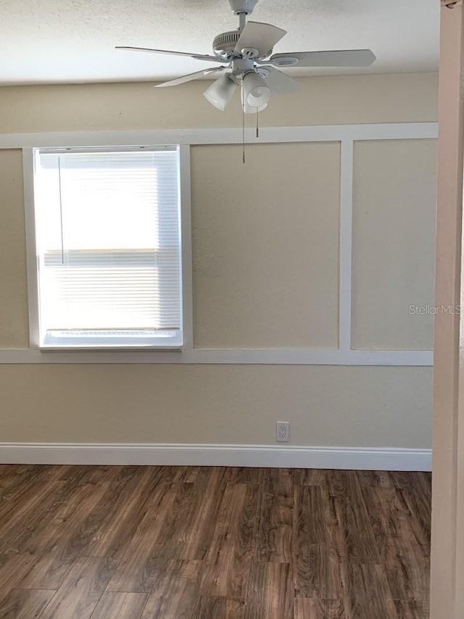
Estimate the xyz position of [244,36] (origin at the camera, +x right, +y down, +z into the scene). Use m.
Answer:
(0.04, -0.95, 1.84)

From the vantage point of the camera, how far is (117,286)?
11.9 ft

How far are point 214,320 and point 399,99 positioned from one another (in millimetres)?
1847

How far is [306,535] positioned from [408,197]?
2.14 meters

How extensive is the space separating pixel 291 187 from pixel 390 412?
1.63 meters

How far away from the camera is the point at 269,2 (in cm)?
230

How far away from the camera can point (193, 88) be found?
3.44 metres

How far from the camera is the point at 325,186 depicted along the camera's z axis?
343 centimetres

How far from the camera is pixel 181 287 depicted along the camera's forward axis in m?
3.54

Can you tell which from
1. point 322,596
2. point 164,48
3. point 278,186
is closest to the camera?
point 322,596

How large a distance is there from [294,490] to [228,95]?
2.28 m

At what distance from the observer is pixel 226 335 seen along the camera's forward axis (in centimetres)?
356

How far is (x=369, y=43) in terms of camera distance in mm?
2811

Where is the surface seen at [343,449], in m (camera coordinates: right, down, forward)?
(0.75, 0.95, 3.56)

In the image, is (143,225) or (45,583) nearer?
(45,583)

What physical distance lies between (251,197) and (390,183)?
89cm

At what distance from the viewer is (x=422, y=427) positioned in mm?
3508

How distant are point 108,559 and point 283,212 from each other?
2.26 meters

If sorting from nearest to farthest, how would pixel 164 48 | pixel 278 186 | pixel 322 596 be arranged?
pixel 322 596
pixel 164 48
pixel 278 186

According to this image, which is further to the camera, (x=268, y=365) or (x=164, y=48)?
(x=268, y=365)

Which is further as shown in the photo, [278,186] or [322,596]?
[278,186]

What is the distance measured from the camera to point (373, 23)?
2539mm

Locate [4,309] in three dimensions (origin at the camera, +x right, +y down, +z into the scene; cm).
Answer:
(-157, 0, 365)
